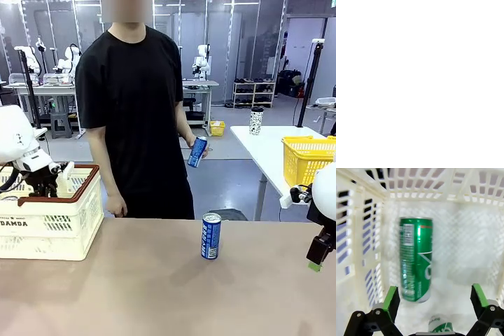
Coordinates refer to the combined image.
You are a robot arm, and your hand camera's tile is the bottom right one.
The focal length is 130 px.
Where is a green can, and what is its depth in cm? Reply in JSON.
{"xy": [415, 258], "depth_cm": 17.4}
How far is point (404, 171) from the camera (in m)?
0.105
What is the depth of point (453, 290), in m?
0.243
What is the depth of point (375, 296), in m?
0.202
